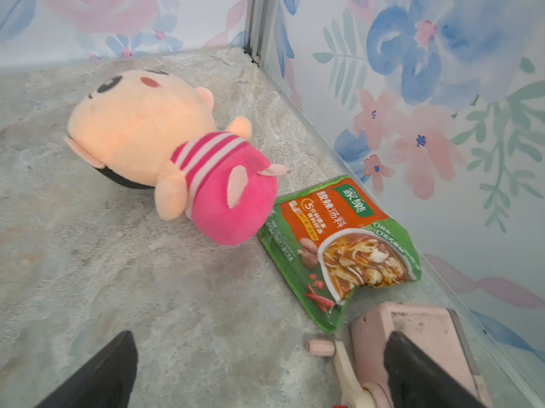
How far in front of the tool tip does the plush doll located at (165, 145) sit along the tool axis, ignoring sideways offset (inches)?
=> About 5.6 inches, forward only.
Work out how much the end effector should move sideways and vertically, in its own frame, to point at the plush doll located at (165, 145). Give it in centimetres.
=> It's 8.1 centimetres to the left and 2.9 centimetres up.
